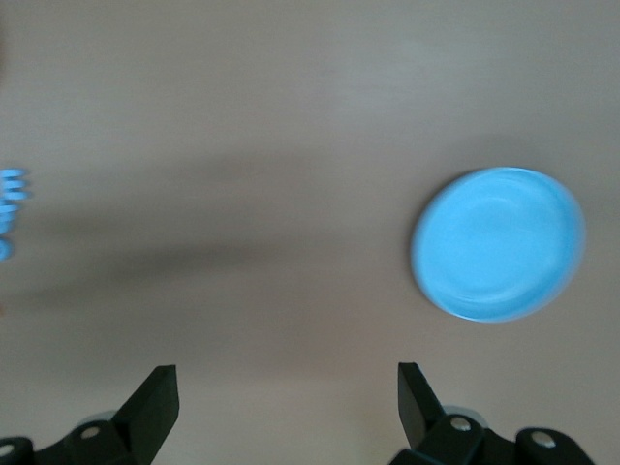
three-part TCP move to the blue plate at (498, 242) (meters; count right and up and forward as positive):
[0.25, 0.01, 0.30]
